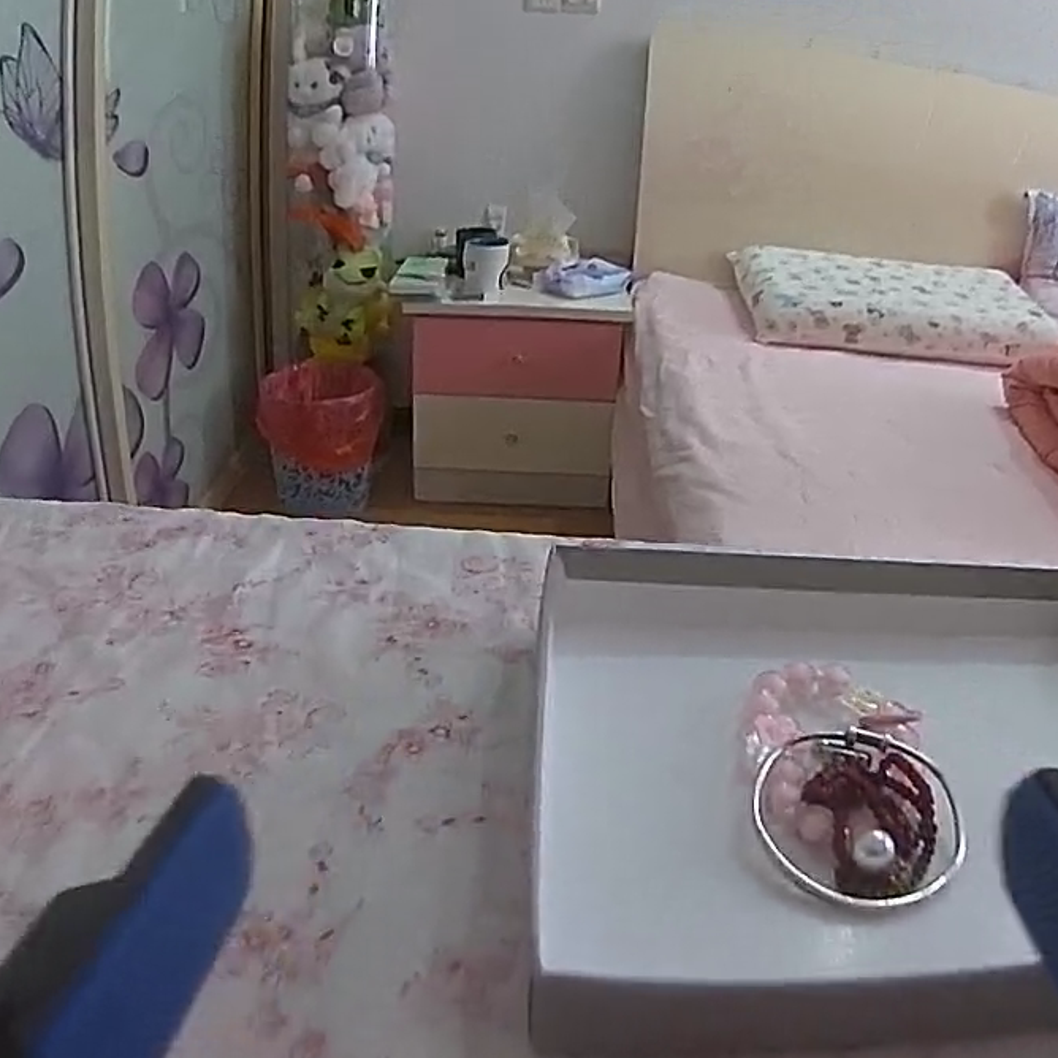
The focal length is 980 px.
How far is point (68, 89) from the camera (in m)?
1.172
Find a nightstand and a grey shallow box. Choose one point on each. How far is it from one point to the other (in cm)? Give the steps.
Nightstand: at (521, 374), depth ≈ 197.3 cm
Grey shallow box: at (672, 940), depth ≈ 25.1 cm
Gap in the image plane ≈ 48.0 cm
Depth gap = 197.3 - 25.1 = 172.2 cm
Total distance = sqrt(gap in the image plane^2 + depth gap^2) = sqrt(48.0^2 + 172.2^2) = 178.8 cm
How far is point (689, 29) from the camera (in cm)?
198.4
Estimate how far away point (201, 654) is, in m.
0.349
